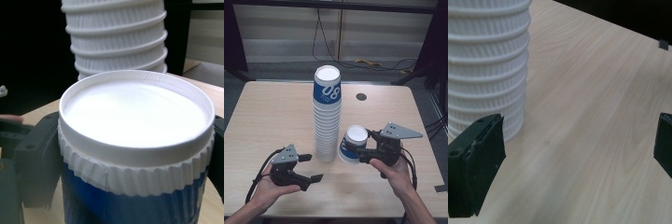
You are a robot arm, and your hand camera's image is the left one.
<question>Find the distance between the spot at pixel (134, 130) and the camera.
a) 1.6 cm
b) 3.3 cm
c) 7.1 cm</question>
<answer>c</answer>
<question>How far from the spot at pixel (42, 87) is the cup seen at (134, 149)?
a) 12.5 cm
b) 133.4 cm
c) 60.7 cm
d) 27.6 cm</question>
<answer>b</answer>
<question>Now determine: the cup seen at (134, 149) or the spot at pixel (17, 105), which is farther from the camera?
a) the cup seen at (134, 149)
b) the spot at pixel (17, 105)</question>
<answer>b</answer>
